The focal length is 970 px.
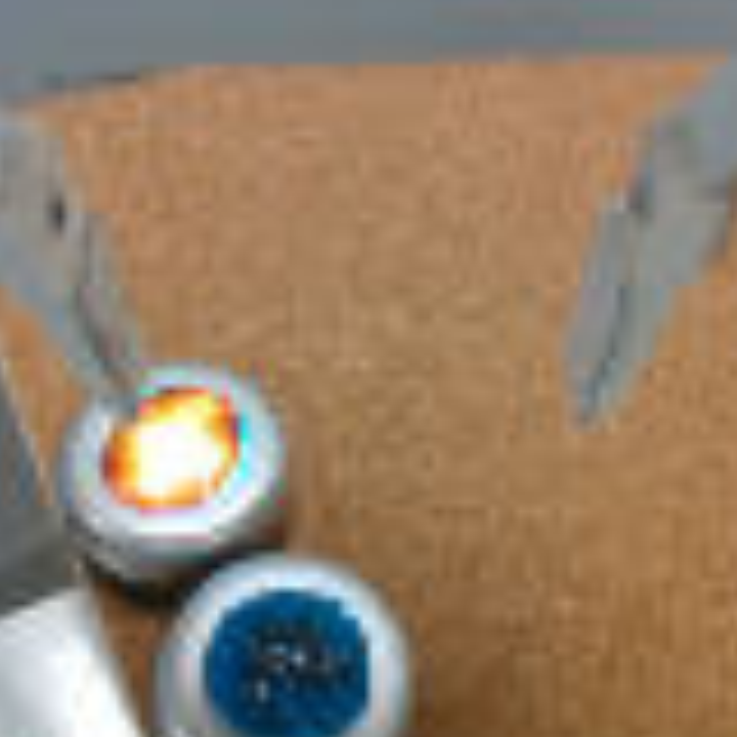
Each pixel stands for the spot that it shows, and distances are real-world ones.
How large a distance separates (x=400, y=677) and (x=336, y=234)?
0.649 feet

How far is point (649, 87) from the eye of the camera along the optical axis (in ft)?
1.516

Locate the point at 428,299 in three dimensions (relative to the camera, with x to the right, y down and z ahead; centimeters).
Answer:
(2.3, -2.7, 37.7)

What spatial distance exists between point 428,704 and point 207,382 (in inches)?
4.63

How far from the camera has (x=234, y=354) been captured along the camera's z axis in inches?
14.00

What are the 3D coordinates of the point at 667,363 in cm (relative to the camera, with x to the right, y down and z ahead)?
(11.3, -0.2, 36.5)

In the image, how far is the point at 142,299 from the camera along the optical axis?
368 mm

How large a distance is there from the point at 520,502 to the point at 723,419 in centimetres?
8.6

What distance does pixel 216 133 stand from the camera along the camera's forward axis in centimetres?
42.7

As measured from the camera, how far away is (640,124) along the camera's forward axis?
446mm

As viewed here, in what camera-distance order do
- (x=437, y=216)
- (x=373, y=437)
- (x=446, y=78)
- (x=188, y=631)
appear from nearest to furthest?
(x=188, y=631) < (x=373, y=437) < (x=437, y=216) < (x=446, y=78)

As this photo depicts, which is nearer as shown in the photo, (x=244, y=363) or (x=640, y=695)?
(x=640, y=695)

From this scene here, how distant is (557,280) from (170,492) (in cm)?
18.6

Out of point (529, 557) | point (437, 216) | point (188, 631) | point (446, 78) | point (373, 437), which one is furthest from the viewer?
point (446, 78)

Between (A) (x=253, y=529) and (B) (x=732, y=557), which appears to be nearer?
(A) (x=253, y=529)

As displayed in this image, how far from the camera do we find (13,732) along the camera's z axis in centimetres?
45.2

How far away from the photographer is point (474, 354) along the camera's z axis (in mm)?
362

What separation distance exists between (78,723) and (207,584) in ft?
0.752

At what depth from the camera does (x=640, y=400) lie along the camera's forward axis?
354 mm

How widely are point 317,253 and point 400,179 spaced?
0.056 m

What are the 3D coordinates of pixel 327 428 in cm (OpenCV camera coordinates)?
(-1.4, 2.1, 33.9)

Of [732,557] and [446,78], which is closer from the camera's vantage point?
[732,557]

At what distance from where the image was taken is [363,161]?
0.422m
